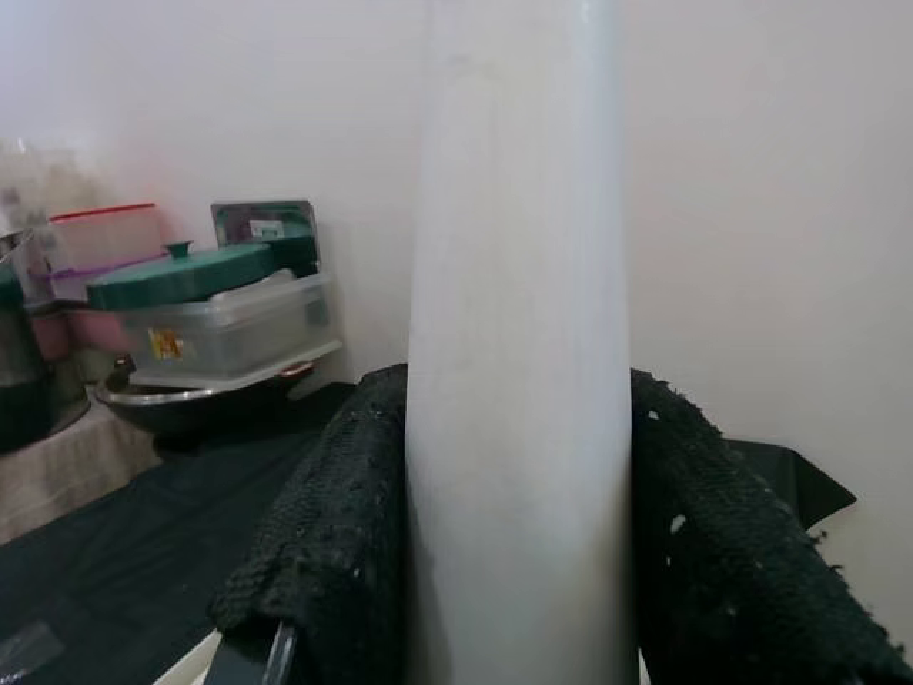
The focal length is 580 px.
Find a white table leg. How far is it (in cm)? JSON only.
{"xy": [519, 327], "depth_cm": 6.8}
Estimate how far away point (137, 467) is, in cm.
99.5
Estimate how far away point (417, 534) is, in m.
0.070
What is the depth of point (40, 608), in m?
0.555
